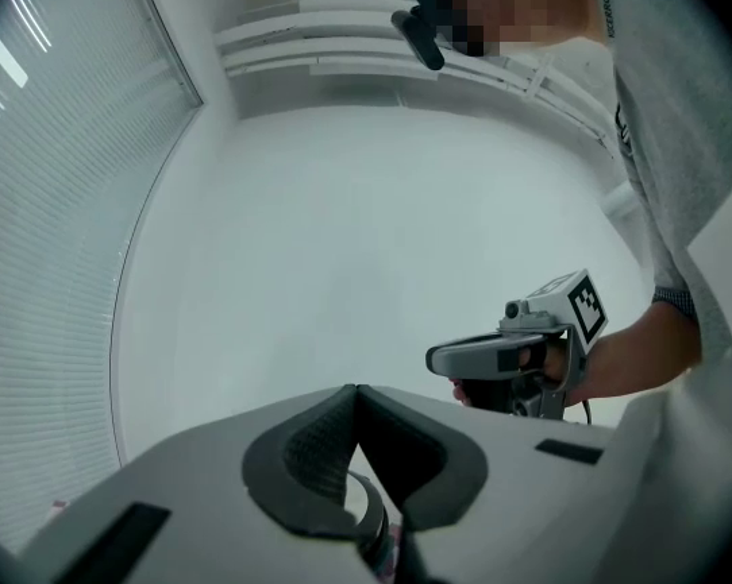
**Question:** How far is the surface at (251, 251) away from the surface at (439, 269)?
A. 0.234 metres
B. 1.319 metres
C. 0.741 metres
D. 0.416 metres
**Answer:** C

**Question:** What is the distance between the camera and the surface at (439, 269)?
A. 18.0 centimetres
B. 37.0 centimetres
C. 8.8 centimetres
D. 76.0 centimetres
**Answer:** D

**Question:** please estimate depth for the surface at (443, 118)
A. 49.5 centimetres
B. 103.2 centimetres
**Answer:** B

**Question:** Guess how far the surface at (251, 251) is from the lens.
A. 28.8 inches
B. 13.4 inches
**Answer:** A

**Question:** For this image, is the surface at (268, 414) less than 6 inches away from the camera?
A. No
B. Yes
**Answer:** B

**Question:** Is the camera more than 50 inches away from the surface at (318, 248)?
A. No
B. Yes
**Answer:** A

